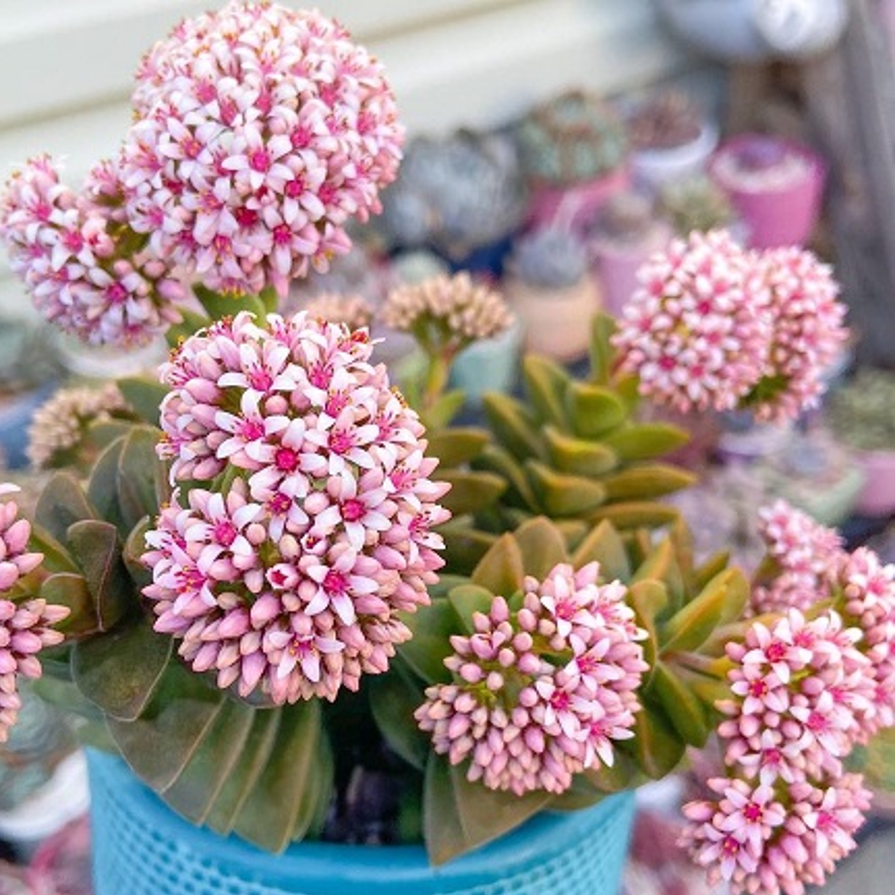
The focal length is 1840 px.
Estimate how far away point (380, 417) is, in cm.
71.9
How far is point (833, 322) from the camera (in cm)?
84.9
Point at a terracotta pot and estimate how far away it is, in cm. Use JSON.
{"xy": [556, 315], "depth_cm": 148.9}
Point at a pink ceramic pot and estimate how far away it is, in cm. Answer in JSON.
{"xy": [773, 201], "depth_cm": 161.7}
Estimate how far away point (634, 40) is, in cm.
162.9
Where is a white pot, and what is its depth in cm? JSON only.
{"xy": [674, 160], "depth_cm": 162.9}
